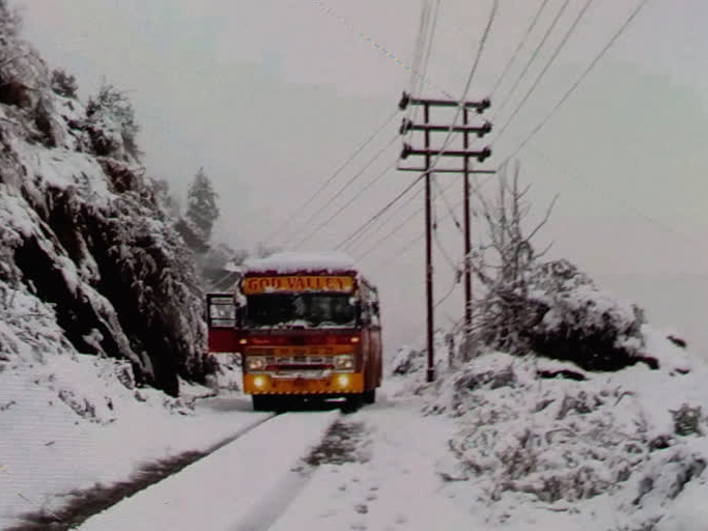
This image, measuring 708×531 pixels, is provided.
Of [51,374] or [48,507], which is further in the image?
[51,374]

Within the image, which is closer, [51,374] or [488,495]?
[488,495]

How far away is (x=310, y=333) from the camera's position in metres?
16.0

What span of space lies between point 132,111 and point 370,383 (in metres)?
11.9

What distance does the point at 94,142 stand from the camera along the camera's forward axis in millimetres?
22393

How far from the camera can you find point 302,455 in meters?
9.55

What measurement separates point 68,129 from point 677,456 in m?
19.7

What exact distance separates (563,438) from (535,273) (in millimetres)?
8002

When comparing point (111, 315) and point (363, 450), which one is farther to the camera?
point (111, 315)

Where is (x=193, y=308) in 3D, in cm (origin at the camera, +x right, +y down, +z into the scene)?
(-500, 134, 2462)

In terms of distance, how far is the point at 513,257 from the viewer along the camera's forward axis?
15.8 metres

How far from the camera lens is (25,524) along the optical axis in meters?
5.78

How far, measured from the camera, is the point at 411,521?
595cm

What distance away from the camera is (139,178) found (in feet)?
74.8

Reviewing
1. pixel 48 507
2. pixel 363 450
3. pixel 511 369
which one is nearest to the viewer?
pixel 48 507

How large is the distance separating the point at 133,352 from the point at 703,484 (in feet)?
53.7

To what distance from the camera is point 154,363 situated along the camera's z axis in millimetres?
21746

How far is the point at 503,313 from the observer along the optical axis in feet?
51.5

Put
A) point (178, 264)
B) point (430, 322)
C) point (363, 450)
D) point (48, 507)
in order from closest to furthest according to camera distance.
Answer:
point (48, 507) < point (363, 450) < point (178, 264) < point (430, 322)

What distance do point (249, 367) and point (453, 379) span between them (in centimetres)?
425

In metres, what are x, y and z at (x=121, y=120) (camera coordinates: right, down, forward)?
(-6.89, -4.29, 23.43)

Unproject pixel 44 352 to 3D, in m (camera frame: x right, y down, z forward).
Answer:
(-4.11, 1.15, 10.45)

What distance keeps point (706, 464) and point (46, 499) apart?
16.7 feet
